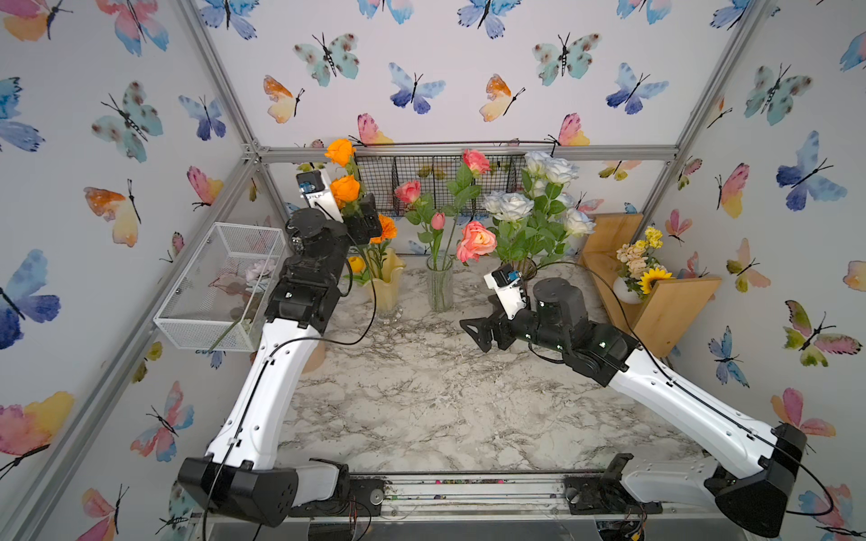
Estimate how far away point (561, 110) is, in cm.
89.6
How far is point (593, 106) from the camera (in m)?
0.89
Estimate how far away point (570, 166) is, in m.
0.76
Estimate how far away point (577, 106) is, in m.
0.89
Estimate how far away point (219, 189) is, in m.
0.84
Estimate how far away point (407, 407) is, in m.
0.89
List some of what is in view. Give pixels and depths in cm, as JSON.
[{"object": "pink rose pile top", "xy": [476, 240], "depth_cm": 66.6}, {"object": "orange rose", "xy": [341, 152], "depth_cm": 82.8}, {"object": "white rose", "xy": [493, 201], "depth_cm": 81.3}, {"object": "white rose", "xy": [516, 238], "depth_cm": 83.8}, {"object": "pink rose lower small", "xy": [437, 221], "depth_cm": 87.3}, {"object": "clear ribbed glass vase", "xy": [440, 268], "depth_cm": 99.0}]
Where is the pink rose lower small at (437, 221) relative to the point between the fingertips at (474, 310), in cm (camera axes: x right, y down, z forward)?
-8.0, -21.8, 18.0
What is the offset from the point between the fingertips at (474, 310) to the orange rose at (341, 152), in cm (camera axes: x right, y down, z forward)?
-31.4, -37.6, 13.5
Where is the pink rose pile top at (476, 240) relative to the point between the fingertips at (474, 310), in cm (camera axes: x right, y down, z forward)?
0.2, -14.0, -2.8
